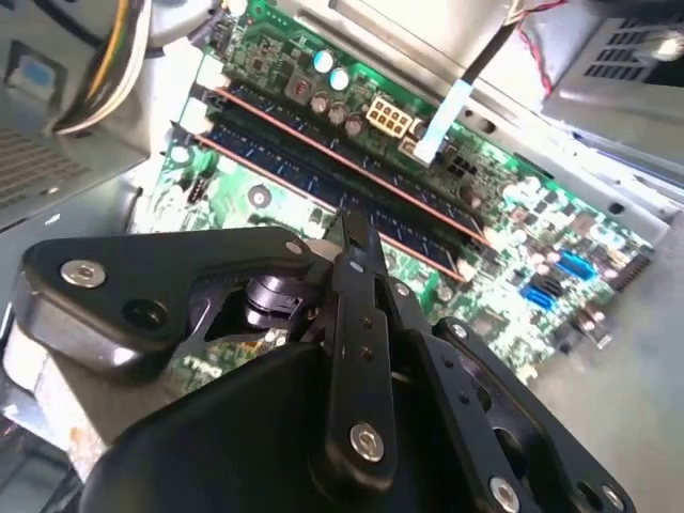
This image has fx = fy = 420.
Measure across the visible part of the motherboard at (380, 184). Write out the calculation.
True size: about 24.0 cm
Edge pixels: (185, 108), (628, 282)
Size in pixels = sqrt((628 - 185)^2 + (282 - 108)^2) = 476 px
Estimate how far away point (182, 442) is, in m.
0.056
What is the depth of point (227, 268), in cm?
9.1
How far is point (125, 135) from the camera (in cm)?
21.4
